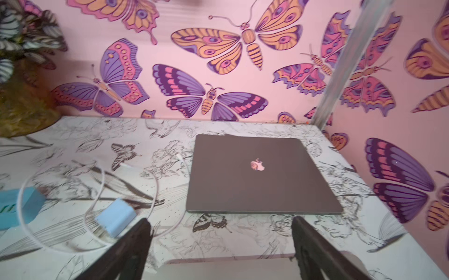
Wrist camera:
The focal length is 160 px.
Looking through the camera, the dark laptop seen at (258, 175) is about 35 centimeters away.
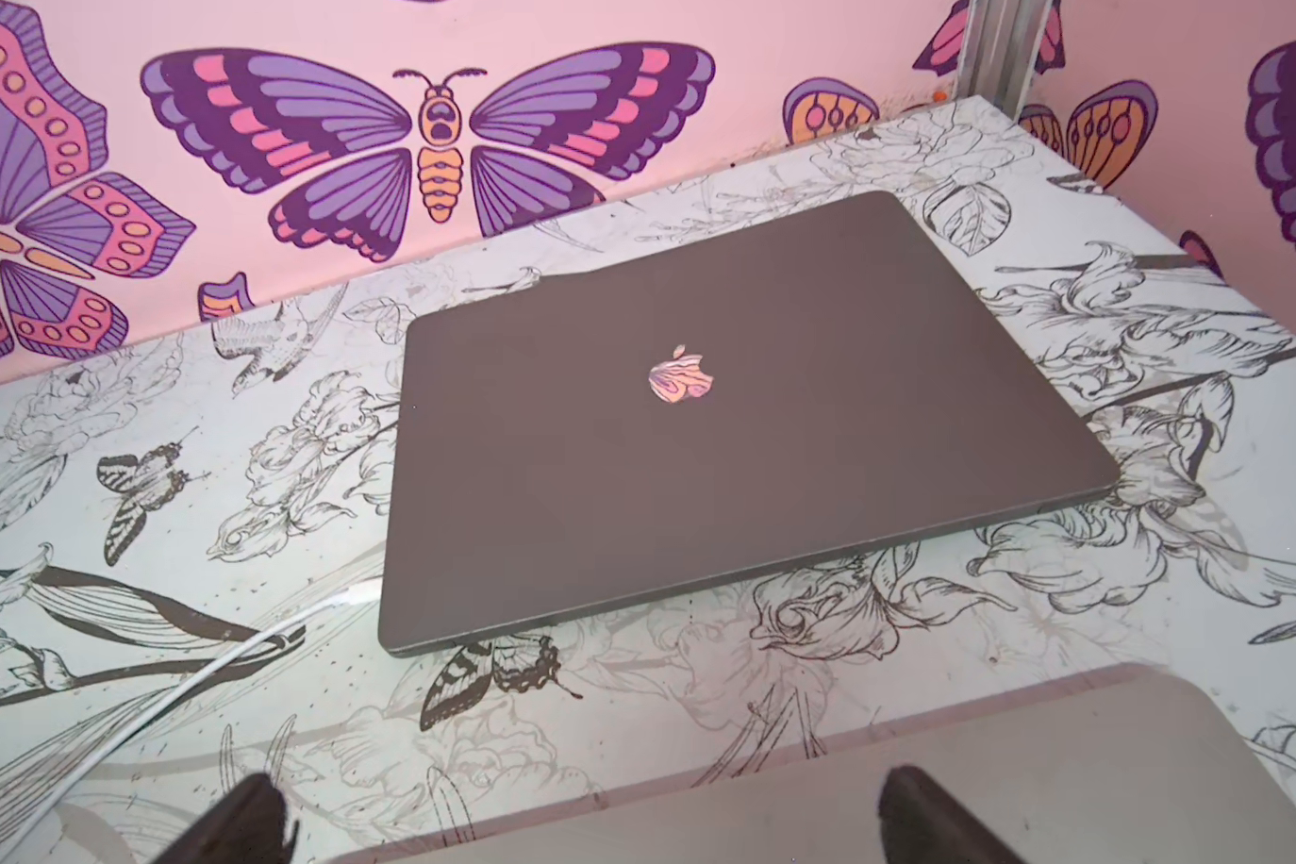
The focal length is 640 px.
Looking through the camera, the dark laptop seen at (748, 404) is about 30 centimeters away.
